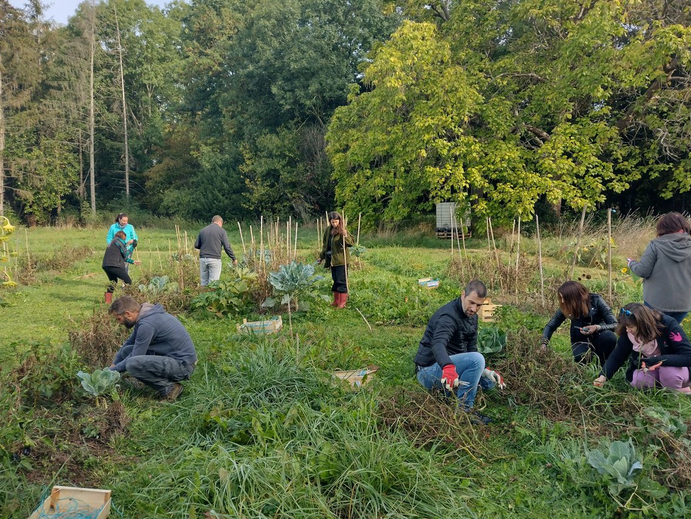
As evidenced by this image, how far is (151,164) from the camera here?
33228 millimetres

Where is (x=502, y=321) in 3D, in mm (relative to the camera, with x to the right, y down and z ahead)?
(1938, 760, 6542)

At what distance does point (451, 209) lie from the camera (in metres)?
18.1

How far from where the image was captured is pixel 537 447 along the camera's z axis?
356cm

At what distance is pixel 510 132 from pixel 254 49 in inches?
613

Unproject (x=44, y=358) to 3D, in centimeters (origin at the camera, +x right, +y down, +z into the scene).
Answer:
(-270, 89, 475)

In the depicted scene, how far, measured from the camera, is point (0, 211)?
85.7 feet

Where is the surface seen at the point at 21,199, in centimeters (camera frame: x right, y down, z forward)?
(-1713, -315, 2798)

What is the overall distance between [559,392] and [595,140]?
13.0 meters

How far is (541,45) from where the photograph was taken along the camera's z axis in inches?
600

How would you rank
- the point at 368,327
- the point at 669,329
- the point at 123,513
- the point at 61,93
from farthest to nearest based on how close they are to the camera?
the point at 61,93, the point at 368,327, the point at 669,329, the point at 123,513

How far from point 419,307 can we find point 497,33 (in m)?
11.8

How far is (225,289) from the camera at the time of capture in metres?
7.64

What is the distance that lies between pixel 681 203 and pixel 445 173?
10109 mm

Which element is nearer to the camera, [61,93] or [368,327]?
[368,327]

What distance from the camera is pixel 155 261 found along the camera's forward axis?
13.4 m

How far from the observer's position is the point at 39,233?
24332 mm

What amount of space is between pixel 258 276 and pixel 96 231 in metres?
20.3

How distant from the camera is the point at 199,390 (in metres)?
4.32

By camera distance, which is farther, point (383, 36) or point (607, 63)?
point (383, 36)

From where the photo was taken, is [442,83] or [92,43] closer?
[442,83]

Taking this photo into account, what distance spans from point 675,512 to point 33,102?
32741mm

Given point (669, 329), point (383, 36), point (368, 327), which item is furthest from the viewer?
point (383, 36)
